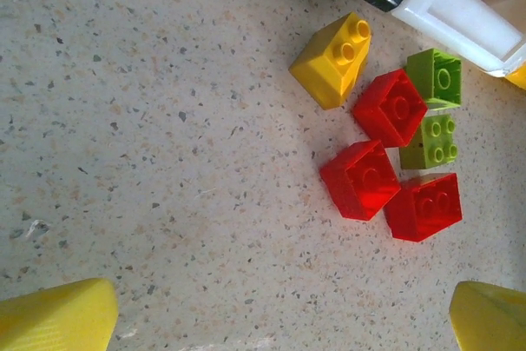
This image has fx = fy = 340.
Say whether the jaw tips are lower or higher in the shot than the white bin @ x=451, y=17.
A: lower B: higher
A
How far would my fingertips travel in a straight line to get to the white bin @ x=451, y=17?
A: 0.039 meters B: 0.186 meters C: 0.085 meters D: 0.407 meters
B
